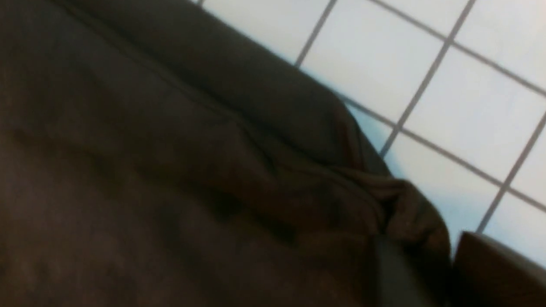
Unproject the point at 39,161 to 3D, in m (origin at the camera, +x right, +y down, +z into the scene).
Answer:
(-0.096, 0.003, 0.164)

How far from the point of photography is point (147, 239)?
16.0 centimetres

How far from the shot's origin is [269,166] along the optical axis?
15.4cm

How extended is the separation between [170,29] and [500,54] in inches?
5.24

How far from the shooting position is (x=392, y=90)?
161mm

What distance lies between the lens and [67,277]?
0.17 meters

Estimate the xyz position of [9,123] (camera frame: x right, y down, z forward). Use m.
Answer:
(-0.108, -0.012, 0.165)

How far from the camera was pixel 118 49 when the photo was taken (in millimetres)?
162

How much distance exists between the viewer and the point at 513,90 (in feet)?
0.52

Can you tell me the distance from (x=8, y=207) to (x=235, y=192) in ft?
0.31

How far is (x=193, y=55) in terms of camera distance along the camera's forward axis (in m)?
0.16

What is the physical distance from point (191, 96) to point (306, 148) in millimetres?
51

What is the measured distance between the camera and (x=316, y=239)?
0.501 ft

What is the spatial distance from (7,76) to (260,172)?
11.2cm

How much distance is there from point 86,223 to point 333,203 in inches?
3.94

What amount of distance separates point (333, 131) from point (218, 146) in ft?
0.15

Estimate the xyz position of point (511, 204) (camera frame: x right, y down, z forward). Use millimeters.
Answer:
(94, 20, 155)

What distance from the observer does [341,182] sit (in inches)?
5.87
